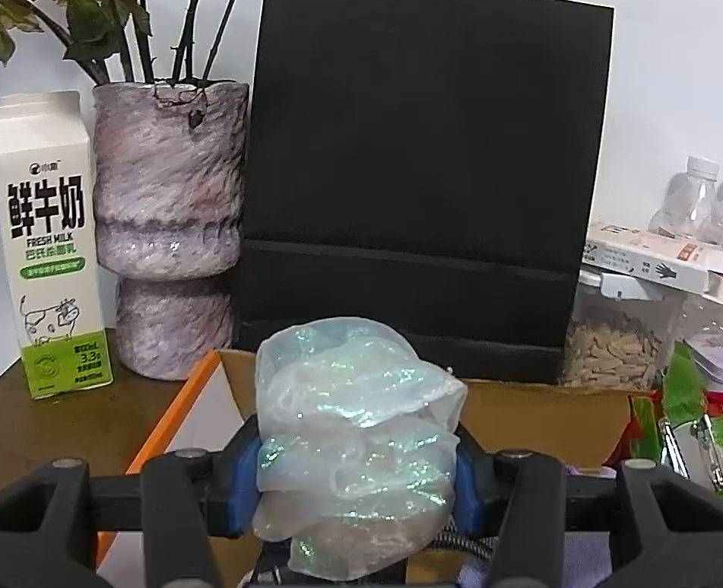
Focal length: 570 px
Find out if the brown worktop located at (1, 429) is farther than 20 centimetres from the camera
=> Yes.
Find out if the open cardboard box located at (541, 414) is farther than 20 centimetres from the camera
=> Yes.
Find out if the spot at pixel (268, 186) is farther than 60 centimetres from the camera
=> No.
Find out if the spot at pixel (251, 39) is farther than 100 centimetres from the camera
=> No.
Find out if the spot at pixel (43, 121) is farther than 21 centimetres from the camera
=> Yes.
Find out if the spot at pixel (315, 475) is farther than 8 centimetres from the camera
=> Yes.
